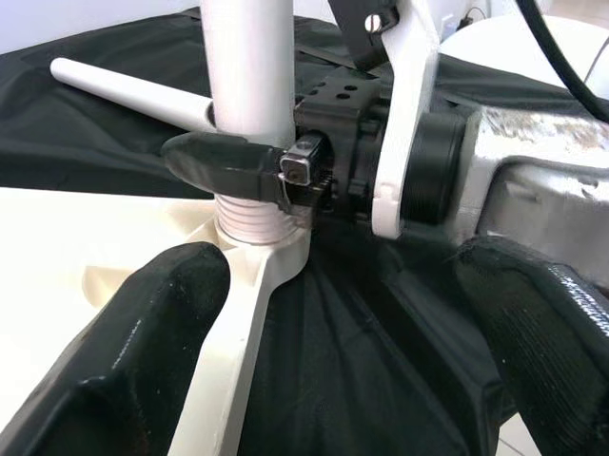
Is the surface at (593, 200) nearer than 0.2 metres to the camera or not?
yes
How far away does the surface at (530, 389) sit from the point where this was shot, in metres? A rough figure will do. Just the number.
0.07
